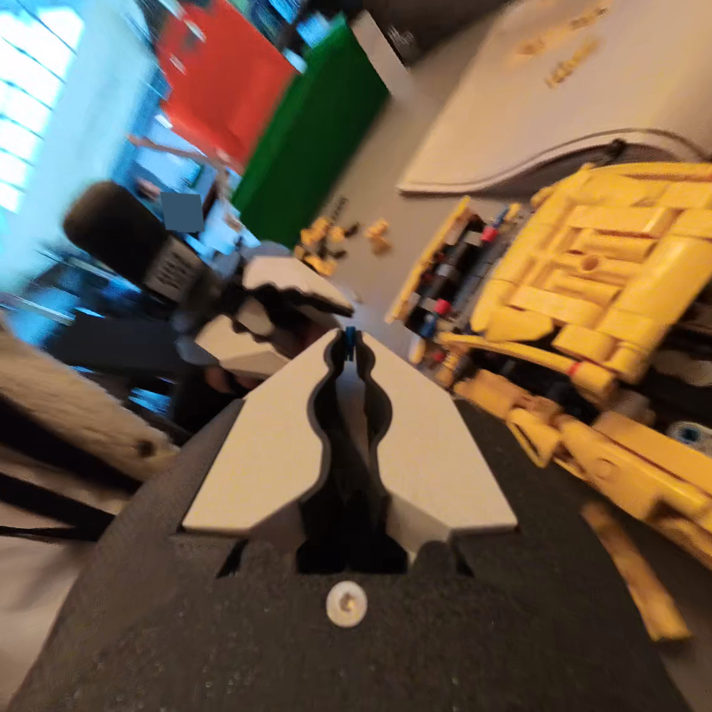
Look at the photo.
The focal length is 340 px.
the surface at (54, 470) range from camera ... 24.3 cm.
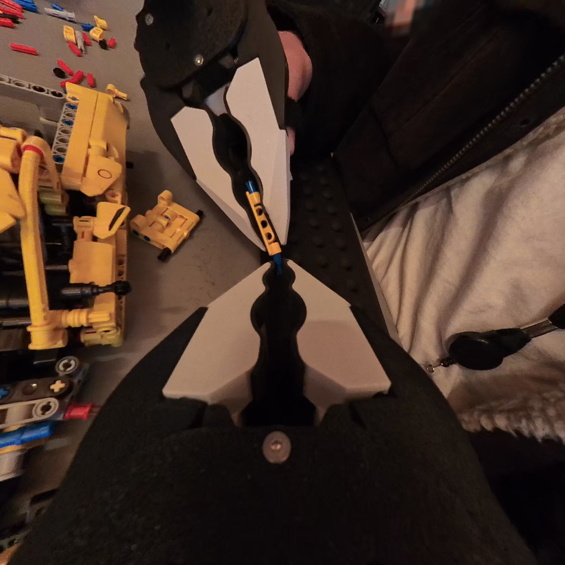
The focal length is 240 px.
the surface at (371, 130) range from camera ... 23.7 cm.
